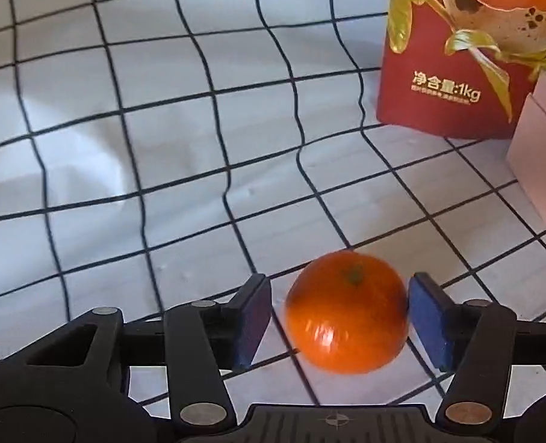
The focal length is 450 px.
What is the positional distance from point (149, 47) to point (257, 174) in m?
0.09

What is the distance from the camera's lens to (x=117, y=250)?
0.712 ft

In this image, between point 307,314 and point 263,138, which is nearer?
point 307,314

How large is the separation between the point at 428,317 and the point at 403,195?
0.446ft

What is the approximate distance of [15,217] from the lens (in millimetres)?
189

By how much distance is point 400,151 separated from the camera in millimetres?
261

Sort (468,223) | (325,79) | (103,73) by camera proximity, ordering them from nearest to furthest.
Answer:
(103,73) → (468,223) → (325,79)

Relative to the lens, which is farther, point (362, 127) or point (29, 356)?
point (362, 127)

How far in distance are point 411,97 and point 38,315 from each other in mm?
243

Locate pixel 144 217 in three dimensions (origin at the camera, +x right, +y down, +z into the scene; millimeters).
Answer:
(-63, -1, 214)

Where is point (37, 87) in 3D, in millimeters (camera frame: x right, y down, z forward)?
(-112, -58, 183)

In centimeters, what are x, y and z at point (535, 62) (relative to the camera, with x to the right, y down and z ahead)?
(14.4, -8.7, 20.7)

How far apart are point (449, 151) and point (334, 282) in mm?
145

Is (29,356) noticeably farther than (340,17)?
No

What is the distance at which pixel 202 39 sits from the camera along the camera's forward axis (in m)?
0.23

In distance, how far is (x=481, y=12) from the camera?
0.646ft

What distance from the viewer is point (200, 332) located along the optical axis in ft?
0.30

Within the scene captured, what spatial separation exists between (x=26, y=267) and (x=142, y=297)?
0.06 meters

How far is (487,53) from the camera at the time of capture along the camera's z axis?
213 millimetres

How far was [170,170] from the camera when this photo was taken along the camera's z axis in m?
0.21

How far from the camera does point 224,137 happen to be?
8.88 inches

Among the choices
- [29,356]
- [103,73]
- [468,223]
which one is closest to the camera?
[29,356]

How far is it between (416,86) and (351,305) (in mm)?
155
